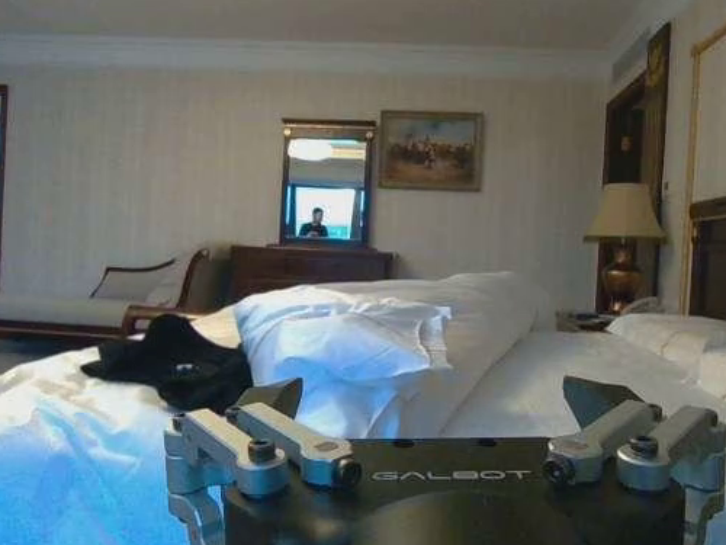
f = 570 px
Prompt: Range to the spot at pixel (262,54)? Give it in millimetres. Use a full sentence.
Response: The spot at pixel (262,54) lies at roughly 4492 millimetres from the camera.

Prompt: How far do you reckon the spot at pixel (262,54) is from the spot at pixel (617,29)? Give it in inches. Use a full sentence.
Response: The distance separating the spot at pixel (262,54) and the spot at pixel (617,29) is roughly 104.0 inches.

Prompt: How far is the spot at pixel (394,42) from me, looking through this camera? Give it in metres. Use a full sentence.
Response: The distance between the lens and the spot at pixel (394,42) is 4.270 metres.

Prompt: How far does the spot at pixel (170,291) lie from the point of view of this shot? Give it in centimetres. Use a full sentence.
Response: The spot at pixel (170,291) lies at roughly 405.0 centimetres from the camera.

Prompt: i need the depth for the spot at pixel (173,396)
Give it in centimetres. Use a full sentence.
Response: The camera sees the spot at pixel (173,396) at a depth of 96.5 centimetres.

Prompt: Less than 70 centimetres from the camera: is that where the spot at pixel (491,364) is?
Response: no

